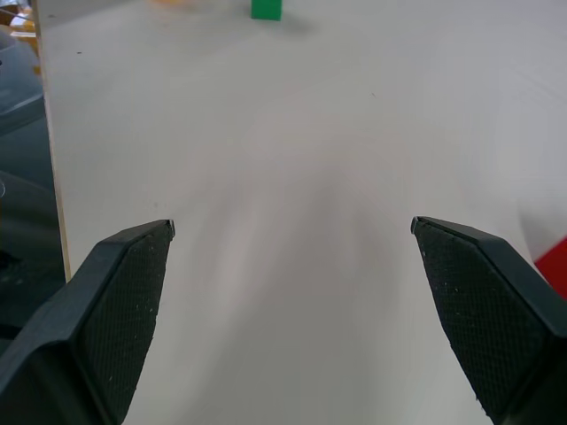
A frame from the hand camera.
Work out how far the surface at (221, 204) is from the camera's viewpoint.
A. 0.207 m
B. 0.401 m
A.
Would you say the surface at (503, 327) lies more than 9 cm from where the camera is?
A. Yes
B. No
B.
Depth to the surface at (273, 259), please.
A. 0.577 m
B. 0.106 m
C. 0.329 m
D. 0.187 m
D.
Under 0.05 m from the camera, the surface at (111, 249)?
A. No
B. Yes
A.
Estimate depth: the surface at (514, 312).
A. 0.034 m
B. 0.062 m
B.
